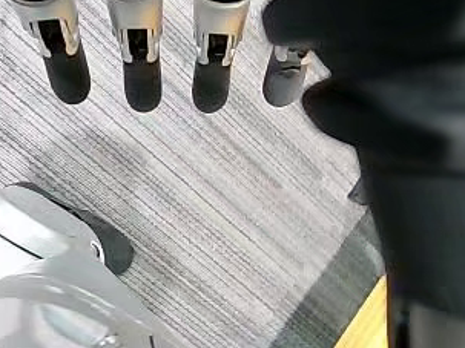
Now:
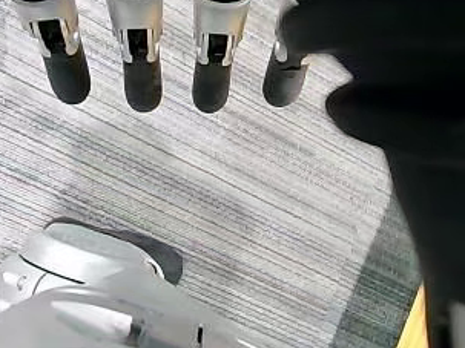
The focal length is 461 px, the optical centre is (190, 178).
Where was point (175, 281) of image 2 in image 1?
[119, 271]
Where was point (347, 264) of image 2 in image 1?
[287, 297]
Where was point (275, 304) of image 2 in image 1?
[211, 318]
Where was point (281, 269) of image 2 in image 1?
[224, 286]
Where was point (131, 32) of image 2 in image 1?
on the gripper
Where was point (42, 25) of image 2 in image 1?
on the gripper
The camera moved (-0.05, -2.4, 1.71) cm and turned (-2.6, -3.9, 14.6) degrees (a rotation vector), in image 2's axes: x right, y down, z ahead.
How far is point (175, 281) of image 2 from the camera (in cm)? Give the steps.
Match in image 1: (119, 271)
Lens distortion: small
With the camera's turn undone = (119, 271) rotated by (2.6, 3.9, -14.6) degrees = (174, 260)
Disparity in y = 260 - 281 = -21 px
Pixels from centre = 260 - 178 = 82 px
Depth = (focal length * move down - pixels from centre * move ahead) / disparity = (461 * (-2.4) - 82 * 1.71) / (-21) = (-1106.4 - 140.22) / (-21) = -1246.62 / (-21) = 59.4 cm
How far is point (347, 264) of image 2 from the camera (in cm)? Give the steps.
Match in image 1: (287, 297)
Lens distortion: small
With the camera's turn undone = (287, 297) rotated by (2.6, 3.9, -14.6) degrees = (344, 245)
Disparity in y = 245 - 264 = -19 px
Pixels from centre = 245 - 178 = 67 px
Depth = (focal length * move down - pixels from centre * move ahead) / disparity = (461 * (-2.4) - 67 * 1.71) / (-19) = (-1106.4 - 114.57) / (-19) = -1220.97 / (-19) = 64.3 cm
